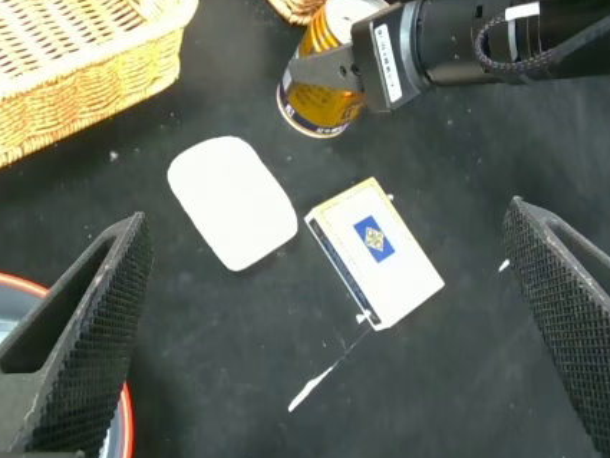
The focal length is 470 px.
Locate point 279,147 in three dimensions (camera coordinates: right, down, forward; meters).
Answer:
(-0.020, -0.061, 0.349)

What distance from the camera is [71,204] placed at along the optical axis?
0.278 meters

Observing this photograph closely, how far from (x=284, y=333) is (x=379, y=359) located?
2.75 inches

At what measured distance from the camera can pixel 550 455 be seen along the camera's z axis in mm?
341

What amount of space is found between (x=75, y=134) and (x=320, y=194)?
0.565 ft

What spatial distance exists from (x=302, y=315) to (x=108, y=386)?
22.1 centimetres

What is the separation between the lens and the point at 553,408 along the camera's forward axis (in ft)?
1.175

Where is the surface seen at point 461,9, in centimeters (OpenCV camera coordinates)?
(7.8, -10.9, 23.4)

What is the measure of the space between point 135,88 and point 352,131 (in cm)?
16.9

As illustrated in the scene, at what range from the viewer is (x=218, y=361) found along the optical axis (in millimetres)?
276

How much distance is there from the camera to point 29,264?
10.12 inches

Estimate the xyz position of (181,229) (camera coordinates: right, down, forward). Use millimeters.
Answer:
(-80, 0, 297)

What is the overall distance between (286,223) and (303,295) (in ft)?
0.163

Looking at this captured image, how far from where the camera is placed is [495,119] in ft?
1.487

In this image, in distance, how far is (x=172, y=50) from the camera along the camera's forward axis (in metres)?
0.310

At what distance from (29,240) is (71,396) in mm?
223

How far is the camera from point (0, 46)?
0.970ft

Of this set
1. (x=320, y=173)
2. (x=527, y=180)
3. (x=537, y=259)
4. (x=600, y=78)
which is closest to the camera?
(x=537, y=259)

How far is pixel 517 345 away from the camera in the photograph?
0.367 meters

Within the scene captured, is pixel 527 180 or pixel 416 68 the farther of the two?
pixel 527 180

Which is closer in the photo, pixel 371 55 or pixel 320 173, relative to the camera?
pixel 371 55

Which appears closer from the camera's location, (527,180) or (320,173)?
(320,173)

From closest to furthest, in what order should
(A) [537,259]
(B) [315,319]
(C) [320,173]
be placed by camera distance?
(A) [537,259], (B) [315,319], (C) [320,173]
